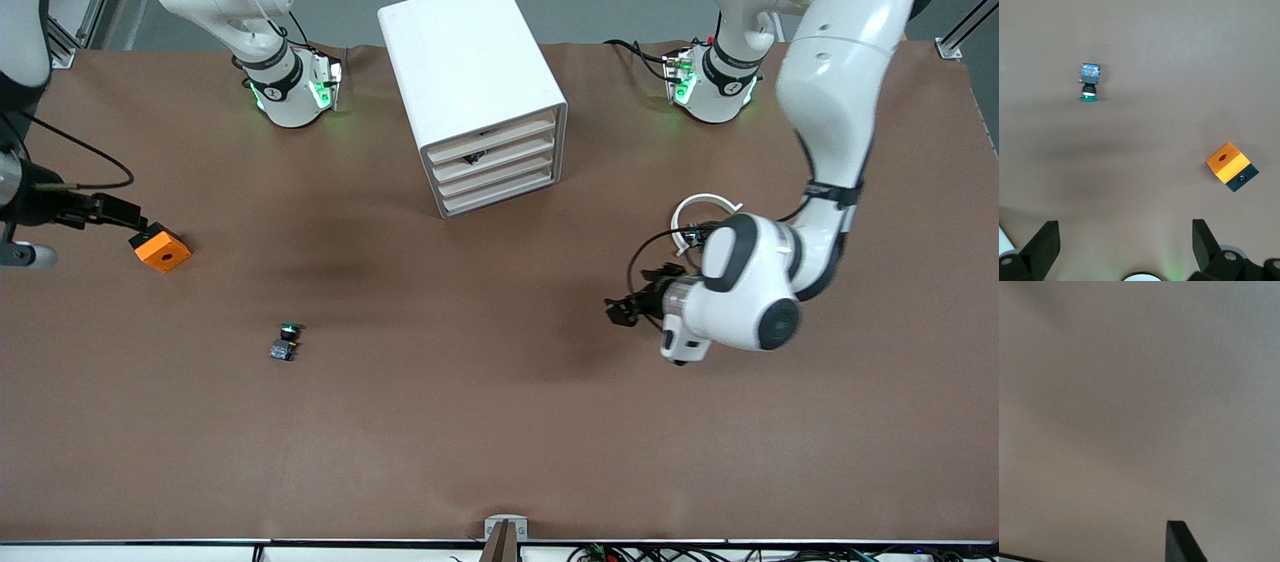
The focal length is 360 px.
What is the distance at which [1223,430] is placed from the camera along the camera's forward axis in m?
0.313

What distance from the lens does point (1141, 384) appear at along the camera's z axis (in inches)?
10.66

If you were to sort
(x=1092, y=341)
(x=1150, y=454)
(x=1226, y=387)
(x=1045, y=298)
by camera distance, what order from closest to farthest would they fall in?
(x=1045, y=298), (x=1092, y=341), (x=1226, y=387), (x=1150, y=454)

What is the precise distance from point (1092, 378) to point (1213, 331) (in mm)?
88

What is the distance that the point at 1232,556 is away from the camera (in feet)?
1.559

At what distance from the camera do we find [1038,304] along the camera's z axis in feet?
0.715

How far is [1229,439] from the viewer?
320mm

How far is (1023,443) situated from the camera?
1.005 ft

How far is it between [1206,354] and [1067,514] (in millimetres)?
233

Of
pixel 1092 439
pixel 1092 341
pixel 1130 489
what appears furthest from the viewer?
pixel 1130 489

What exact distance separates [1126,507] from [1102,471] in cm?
6.7

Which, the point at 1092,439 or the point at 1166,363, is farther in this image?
the point at 1092,439

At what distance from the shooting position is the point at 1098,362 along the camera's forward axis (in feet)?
0.832

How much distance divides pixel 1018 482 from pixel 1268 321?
0.841 ft

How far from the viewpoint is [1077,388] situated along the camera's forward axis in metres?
0.269

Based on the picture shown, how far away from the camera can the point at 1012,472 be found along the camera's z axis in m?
0.334

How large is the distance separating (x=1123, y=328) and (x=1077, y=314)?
0.032 metres

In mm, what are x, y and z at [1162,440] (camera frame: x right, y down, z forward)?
(18, 16, 316)

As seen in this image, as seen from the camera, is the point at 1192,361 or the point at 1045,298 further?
the point at 1192,361

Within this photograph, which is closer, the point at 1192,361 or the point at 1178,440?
the point at 1192,361

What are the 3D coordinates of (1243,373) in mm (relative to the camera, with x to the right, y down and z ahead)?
(73, -35, 271)

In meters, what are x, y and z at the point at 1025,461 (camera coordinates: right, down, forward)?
(-0.105, 0.037, 0.324)

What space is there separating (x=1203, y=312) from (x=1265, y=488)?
210 mm
